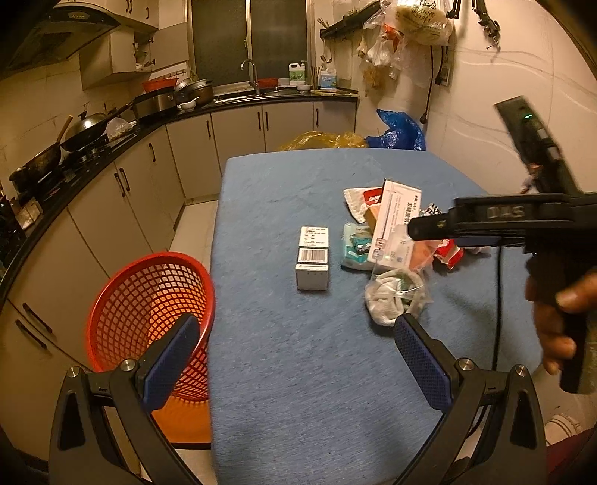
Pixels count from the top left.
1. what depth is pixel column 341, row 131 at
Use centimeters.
Looks like 160.8 cm.
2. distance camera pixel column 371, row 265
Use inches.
Looks like 10.8 in.
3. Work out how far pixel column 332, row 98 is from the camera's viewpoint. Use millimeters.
1409 mm or so.
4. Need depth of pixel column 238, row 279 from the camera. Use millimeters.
About 276 mm.
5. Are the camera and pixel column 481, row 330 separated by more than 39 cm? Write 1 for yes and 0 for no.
0
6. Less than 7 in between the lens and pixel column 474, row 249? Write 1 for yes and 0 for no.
0
